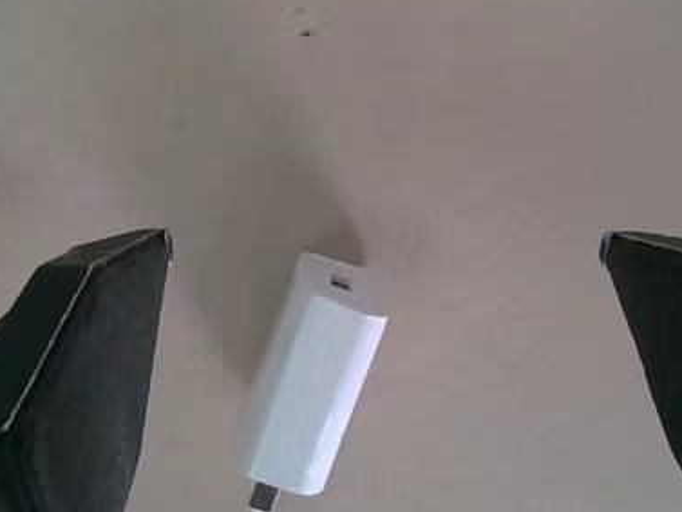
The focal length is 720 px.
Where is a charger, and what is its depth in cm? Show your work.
Pixel: (312, 371)
Edge pixels: (269, 487), (352, 265)
Size in the image = sqrt((352 - 269)^2 + (487 - 265)^2) = 237 px
Real size ≈ 5.6 cm
Depth = focal length * real size / size in the image = 720 * 5.6 / 237 = 17.0 cm
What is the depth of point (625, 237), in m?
0.10
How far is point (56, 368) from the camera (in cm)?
6.5
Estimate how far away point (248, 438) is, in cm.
16.8
